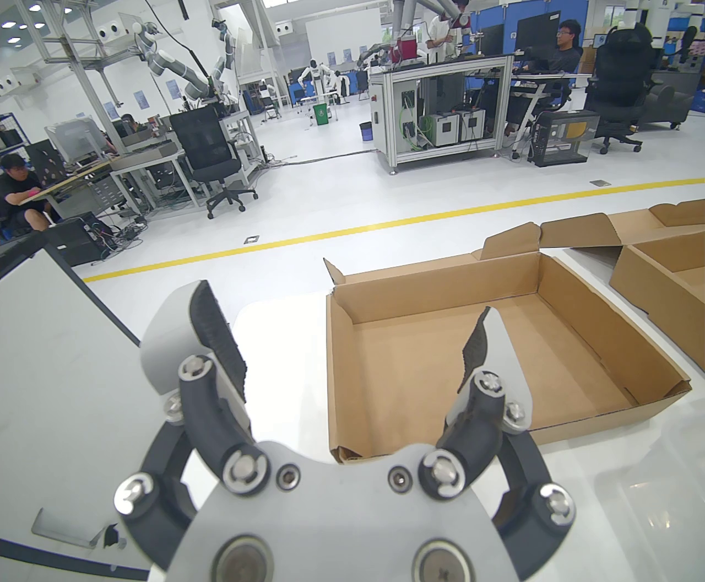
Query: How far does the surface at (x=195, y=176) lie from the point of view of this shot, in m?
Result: 2.68 metres or so.
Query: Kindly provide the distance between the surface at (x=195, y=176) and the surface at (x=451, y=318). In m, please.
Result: The distance is about 3.13 metres.
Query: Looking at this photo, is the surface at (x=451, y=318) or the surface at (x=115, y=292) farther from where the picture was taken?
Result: The surface at (x=115, y=292) is further away.
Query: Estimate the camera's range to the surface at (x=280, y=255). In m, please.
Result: The depth is 2.02 metres.
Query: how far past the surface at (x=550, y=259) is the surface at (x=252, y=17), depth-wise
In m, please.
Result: It's 3.97 metres farther away.
